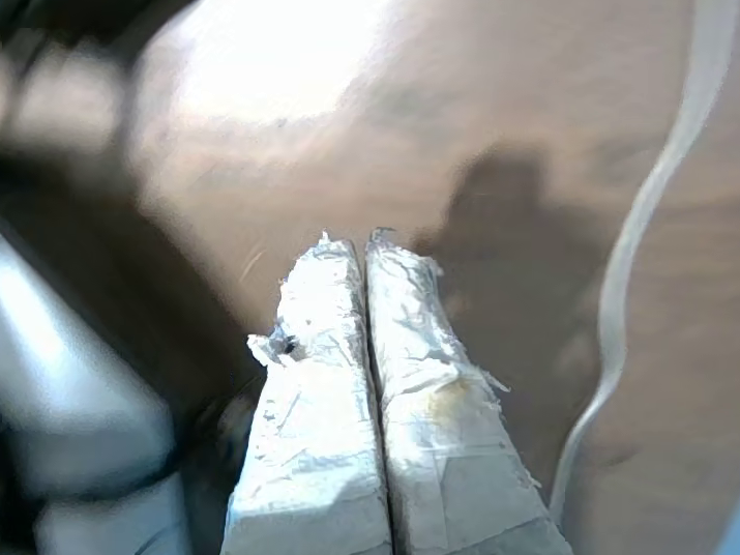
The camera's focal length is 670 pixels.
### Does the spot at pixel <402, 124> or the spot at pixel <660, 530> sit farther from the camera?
The spot at pixel <660, 530>

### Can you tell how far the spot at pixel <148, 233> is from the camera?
622mm

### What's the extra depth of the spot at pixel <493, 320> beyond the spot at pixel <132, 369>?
251mm

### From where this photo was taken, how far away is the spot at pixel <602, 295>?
650mm

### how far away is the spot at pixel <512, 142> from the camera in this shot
604mm

